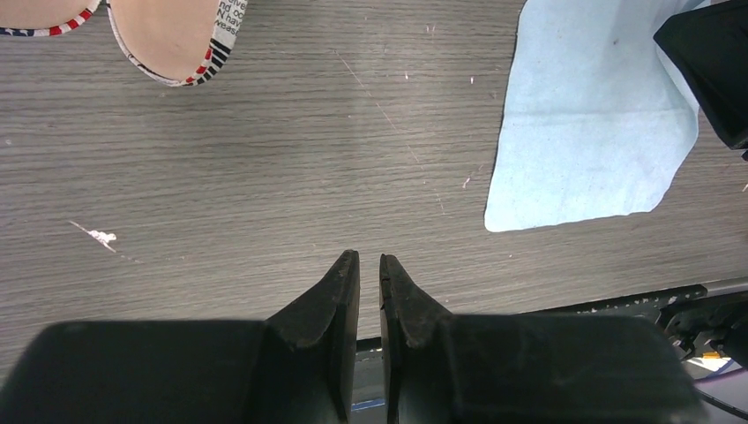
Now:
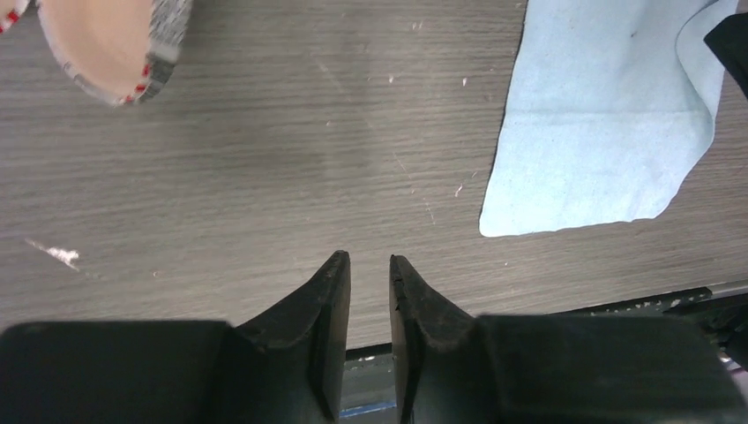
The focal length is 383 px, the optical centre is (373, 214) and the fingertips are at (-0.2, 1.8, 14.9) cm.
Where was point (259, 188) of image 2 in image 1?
[285, 176]
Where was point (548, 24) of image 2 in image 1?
[538, 35]
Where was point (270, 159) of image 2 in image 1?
[296, 148]
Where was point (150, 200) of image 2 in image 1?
[185, 186]
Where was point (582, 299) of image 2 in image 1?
[583, 293]
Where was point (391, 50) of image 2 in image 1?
[407, 50]
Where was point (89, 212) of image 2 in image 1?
[130, 196]
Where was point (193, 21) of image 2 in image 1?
[244, 17]
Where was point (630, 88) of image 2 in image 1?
[617, 90]
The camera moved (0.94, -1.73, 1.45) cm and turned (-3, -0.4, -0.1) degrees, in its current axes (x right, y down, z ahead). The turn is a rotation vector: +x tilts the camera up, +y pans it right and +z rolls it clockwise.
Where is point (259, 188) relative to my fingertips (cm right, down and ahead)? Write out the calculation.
In image 1: (285, 176)
Lens distortion: small
With the camera's turn undone = (285, 176) rotated by (3, 0.4, 0.1) degrees = (287, 156)
Disparity in y = 156 − 188 = -32 px
Pixels from centre = 156 − 214 = -58 px
Depth = (focal length × move down − pixels from centre × move ahead) / disparity = (383 × (-1.73) − (-58) × 1.45) / (-32) = (-662.59 − (-84.1)) / (-32) = -578.49 / (-32) = 18.1 cm
Right of the camera = (x − centre x) × depth / focal length = (259 − 373) × 18.1 / 383 = -5.4 cm
Down from the camera = (y − centre y) × depth / focal length = (188 − 214) × 18.1 / 383 = -1.2 cm
Offset = (right, down, depth) − fingertips = (-5.4, -1.2, 18.1) − (-0.2, 1.8, 14.9) = (-5.2, -3.0, 3.2) cm
Is that point where the fingertips would close? no
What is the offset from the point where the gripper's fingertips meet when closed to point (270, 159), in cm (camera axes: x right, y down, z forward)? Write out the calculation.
In image 1: (296, 148)
Lens distortion: small
With the camera's turn undone = (296, 148) rotated by (3, 0.4, 0.1) degrees = (298, 127)
Disparity in y = 127 − 159 = -32 px
Pixels from centre = 127 − 214 = -87 px
Depth = (focal length × move down − pixels from centre × move ahead) / disparity = (383 × (-1.73) − (-87) × 1.45) / (-32) = (-662.59 − (-126.15)) / (-32) = -536.44 / (-32) = 16.8 cm
Right of the camera = (x − centre x) × depth / focal length = (270 − 373) × 16.8 / 383 = -4.5 cm
Down from the camera = (y − centre y) × depth / focal length = (159 − 214) × 16.8 / 383 = -2.4 cm
Offset = (right, down, depth) − fingertips = (-4.5, -2.4, 16.8) − (-0.2, 1.8, 14.9) = (-4.3, -4.2, 1.9) cm
Is that point where the fingertips would close? no
